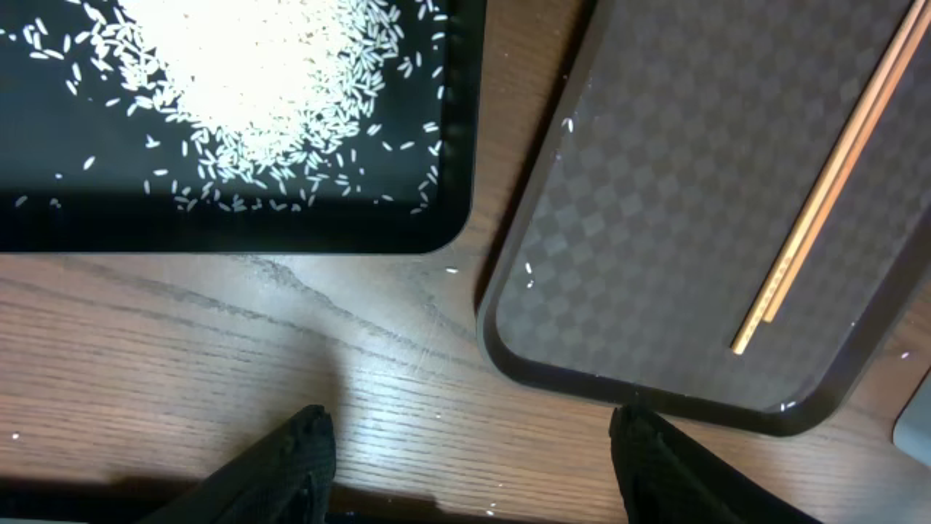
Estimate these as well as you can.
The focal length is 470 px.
[INFO] the black tray near x=60, y=128 distance along gripper axis (meters): 0.139
[INFO] the black tray near x=60, y=128 vertical offset from gripper line, end-effector frame (meters; count down as positive): -0.035
